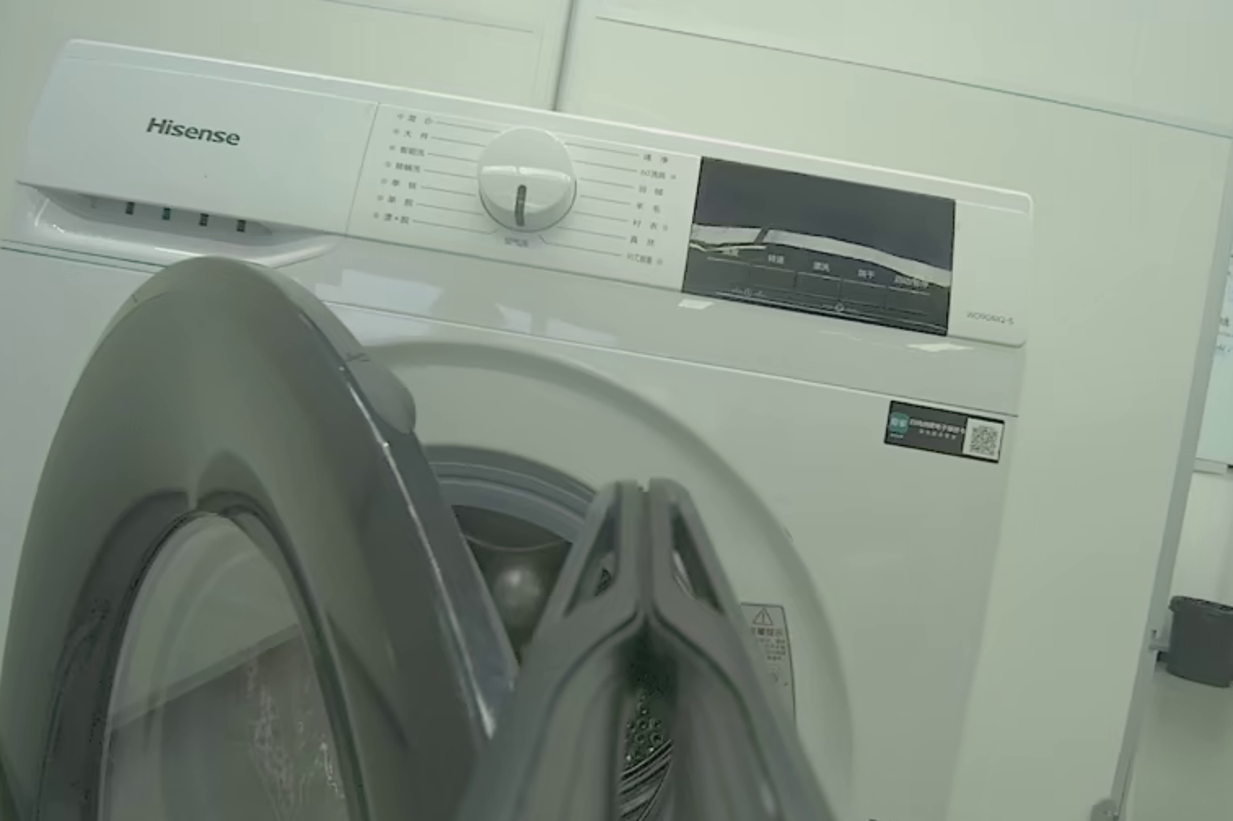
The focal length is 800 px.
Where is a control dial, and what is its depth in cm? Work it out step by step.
Pixel: (525, 166)
Edges: (526, 127), (526, 230)
Apparent size = 230 - 127 = 103 px
Actual size ≈ 6.1 cm
Distance from the camera = focal length * actual size / apparent size = 800 * 6.1 / 103 = 47.4 cm
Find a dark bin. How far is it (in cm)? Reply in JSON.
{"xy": [1204, 647], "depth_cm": 300.2}
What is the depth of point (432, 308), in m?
0.44
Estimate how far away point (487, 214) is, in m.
0.45
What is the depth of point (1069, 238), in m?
1.08
